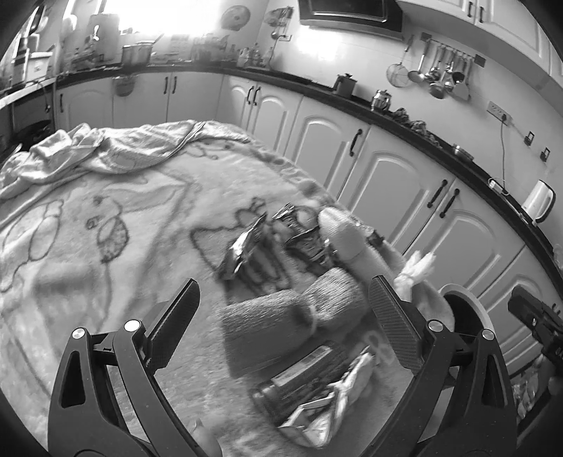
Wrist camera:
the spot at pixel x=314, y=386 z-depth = 138 millimeters
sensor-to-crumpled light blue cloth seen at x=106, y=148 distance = 318 millimeters
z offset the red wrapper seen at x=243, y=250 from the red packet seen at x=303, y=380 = 103 millimeters
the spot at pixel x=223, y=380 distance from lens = 145 millimeters
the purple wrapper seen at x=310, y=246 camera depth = 279 millimeters
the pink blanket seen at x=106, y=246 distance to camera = 201 millimeters
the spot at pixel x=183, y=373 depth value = 138 millimeters
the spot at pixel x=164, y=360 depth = 64 millimeters
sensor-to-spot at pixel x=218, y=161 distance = 432 millimeters
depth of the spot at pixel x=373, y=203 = 866 millimeters
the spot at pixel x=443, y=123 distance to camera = 908 millimeters
